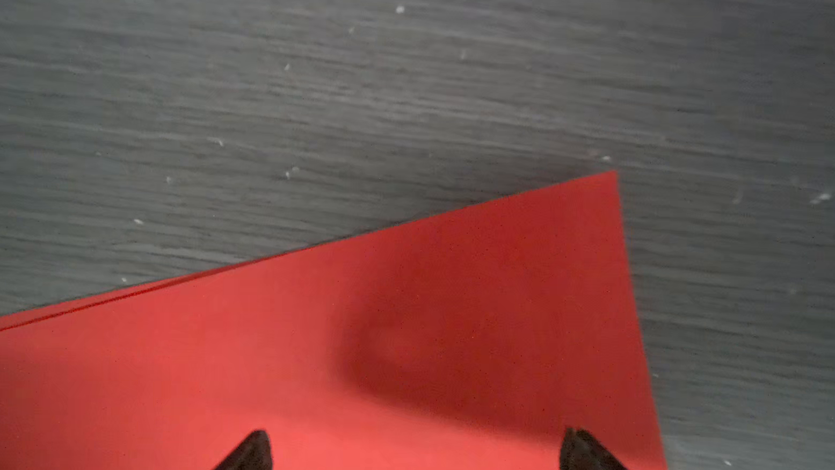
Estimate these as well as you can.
> What move in the plane perpendicular to the gripper's axis makes the tool tip face the red paper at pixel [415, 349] head-on?
0.5 cm left / 0.4 cm up
> Forward distance along the gripper's axis, fingertips to the red paper?
3.1 cm
